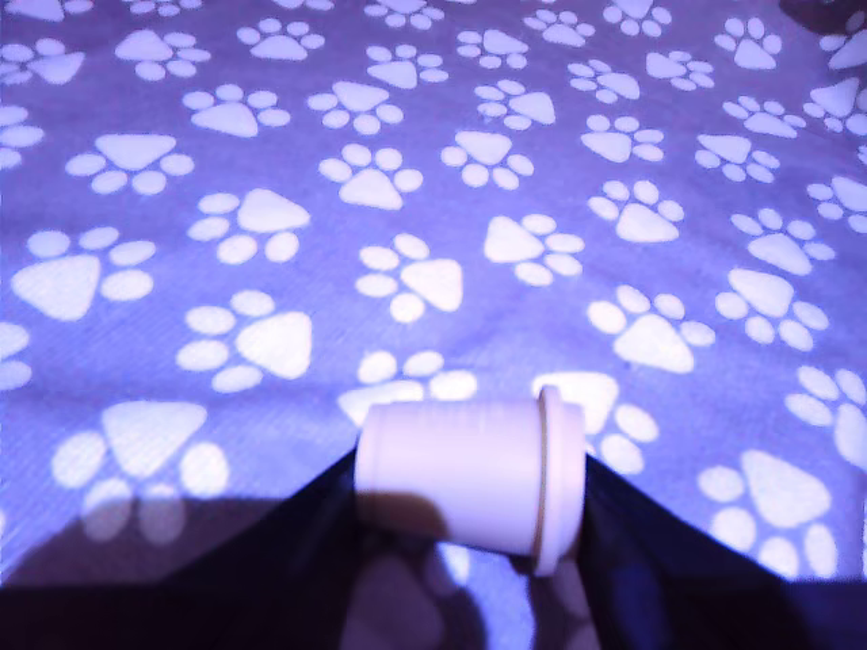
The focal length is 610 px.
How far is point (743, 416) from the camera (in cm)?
15.7
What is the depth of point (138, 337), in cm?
14.7
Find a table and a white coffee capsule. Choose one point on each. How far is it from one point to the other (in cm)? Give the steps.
Table: pixel (408, 203), depth ~ 19.3 cm
White coffee capsule: pixel (454, 467), depth ~ 11.1 cm
Offset across the image ~ 6.6 cm
Depth offset = 19.3 - 11.1 = 8.2 cm
Total distance = sqrt(offset across the image**2 + depth offset**2) = sqrt(6.6**2 + 8.2**2) = 10.5 cm
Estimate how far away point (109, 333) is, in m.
0.147
